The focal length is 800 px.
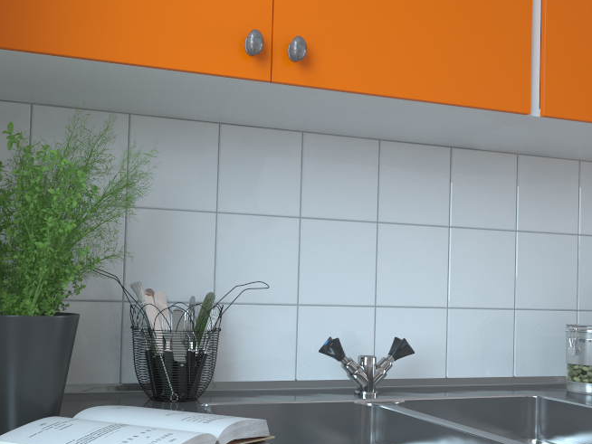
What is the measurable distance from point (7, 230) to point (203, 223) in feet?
1.96

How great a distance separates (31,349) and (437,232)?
42.1 inches

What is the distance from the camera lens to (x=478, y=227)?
1.89m

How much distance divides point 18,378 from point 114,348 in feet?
1.71

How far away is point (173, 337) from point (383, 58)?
0.65 meters

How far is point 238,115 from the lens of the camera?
1.58m

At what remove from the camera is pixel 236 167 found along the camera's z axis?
1.67 m

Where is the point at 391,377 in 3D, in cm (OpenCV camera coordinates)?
(21, 35, 178)

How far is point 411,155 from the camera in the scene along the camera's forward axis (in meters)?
1.83

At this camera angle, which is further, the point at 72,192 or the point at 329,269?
the point at 329,269

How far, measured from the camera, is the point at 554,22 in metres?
1.55

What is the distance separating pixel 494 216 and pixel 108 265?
0.91 meters

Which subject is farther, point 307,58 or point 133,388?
point 133,388

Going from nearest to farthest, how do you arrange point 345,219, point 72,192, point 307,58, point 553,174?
point 72,192 → point 307,58 → point 345,219 → point 553,174

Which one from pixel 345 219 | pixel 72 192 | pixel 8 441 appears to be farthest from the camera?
pixel 345 219

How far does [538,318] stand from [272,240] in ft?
2.32

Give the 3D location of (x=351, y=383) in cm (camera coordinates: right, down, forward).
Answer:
(12, 35, 173)

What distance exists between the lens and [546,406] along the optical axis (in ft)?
5.52

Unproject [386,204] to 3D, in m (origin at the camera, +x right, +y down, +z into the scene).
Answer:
(0.20, -0.04, 1.80)

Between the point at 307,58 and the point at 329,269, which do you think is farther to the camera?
the point at 329,269

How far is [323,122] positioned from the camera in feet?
5.37

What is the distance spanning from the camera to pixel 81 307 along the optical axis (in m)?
1.52

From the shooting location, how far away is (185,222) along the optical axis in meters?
1.62
